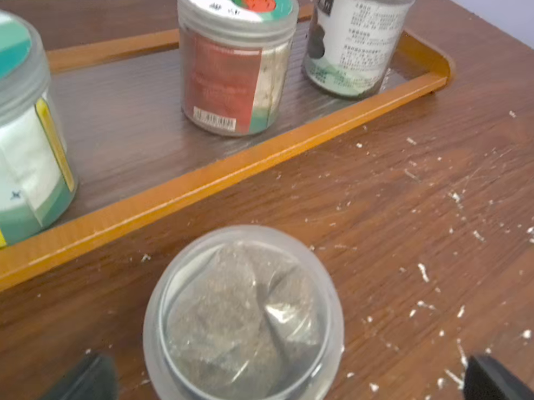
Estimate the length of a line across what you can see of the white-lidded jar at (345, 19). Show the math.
Physical size: about 7.9 cm
Edge pixels: (315, 10), (400, 36)
Size in the image = sqrt((400 - 315)^2 + (36 - 10)^2) = 89 px
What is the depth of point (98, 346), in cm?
18.5
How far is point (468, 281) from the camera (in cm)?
25.5
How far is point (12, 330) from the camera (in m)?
0.182
